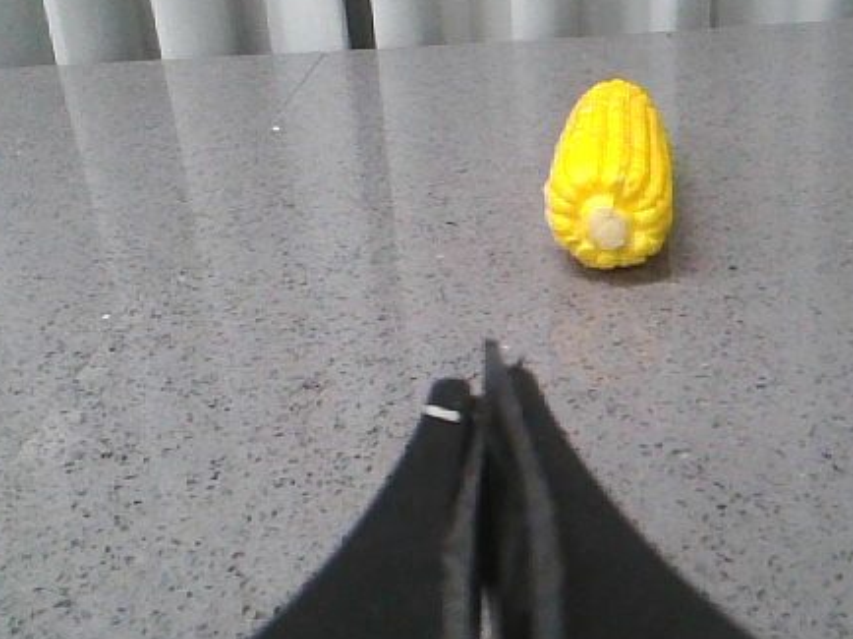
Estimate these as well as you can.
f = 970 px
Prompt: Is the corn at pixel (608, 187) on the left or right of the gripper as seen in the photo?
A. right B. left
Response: A

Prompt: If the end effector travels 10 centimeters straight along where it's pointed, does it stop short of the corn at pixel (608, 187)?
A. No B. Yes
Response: B

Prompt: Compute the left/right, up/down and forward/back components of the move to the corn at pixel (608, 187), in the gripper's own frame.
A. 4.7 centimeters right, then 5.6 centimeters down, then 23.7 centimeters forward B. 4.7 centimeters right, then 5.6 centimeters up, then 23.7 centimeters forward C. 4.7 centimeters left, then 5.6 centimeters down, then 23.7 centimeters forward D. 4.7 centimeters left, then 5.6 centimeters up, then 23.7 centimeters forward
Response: A

